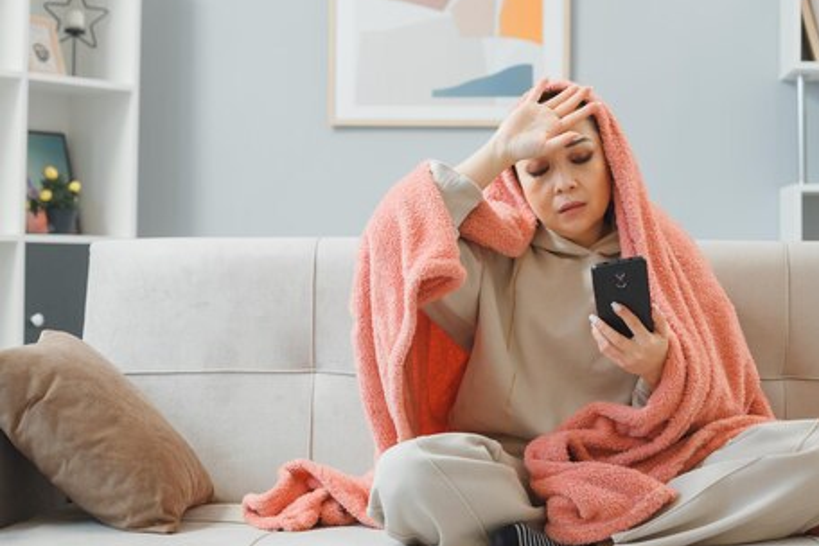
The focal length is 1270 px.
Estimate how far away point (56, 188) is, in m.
3.682
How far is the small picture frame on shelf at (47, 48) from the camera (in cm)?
362.7
